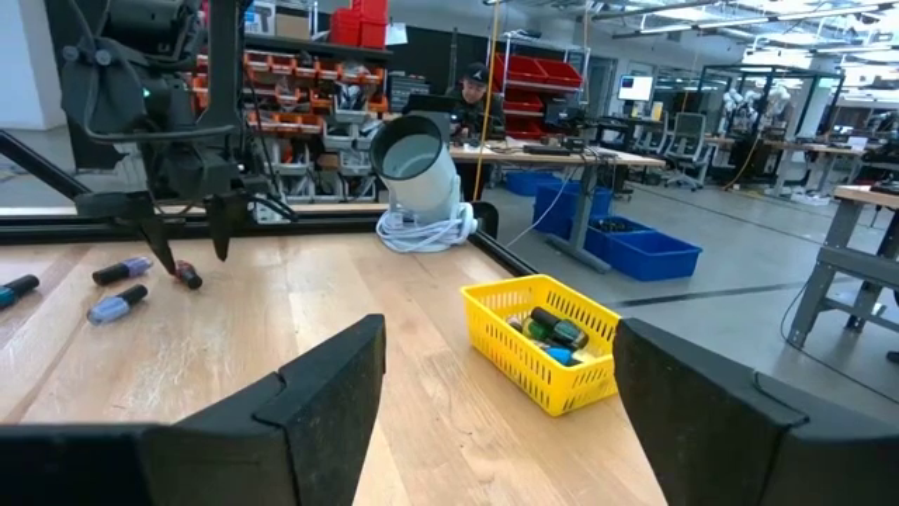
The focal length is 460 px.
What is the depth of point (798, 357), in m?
2.104
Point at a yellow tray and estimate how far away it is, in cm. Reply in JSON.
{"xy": [563, 388], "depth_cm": 34.4}
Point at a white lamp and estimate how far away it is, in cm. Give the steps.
Location: (426, 224)
Edges: (386, 126), (437, 251)
Apparent size = √((437 − 386)² + (251 − 126)²) = 135 px
Physical size ≈ 19.8 cm
Depth = focal length × physical size / apparent size = 460 × 19.8 / 135 = 67.5 cm
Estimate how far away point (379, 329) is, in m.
0.098
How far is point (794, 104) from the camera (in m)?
4.912
